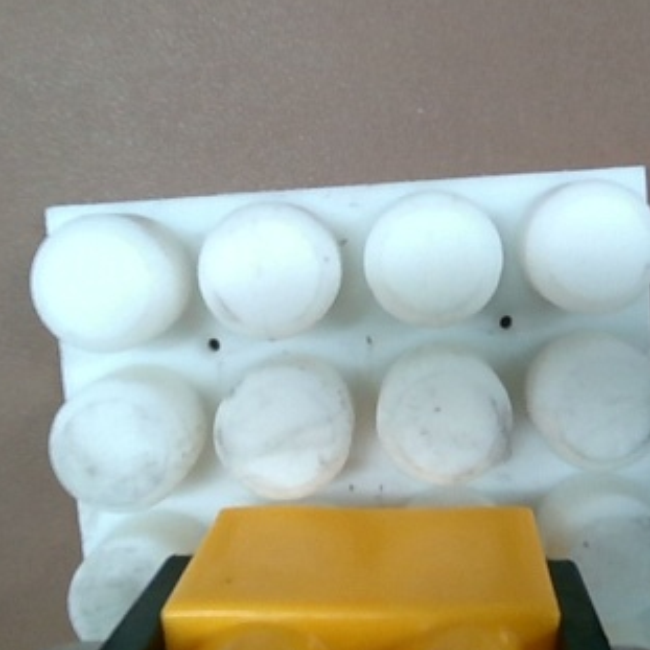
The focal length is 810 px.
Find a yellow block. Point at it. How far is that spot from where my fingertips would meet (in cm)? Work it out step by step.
Where the fingertips would meet: pixel (371, 595), depth ≈ 16.4 cm
Yellow block: pixel (347, 644), depth ≈ 11.9 cm
Forward = object depth - fingertip depth = 11.9 - 16.4 = -4.5 cm
Right of the fingertips ≈ -0.1 cm
Down from the fingertips ≈ -1.0 cm
Total distance = √(forward² + right² + down²) = √((-4.5)² + (-0.1)² + (-1.0)²) = 4.6 cm
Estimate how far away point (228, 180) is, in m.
0.17
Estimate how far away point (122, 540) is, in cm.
16.5
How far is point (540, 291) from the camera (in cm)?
16.1
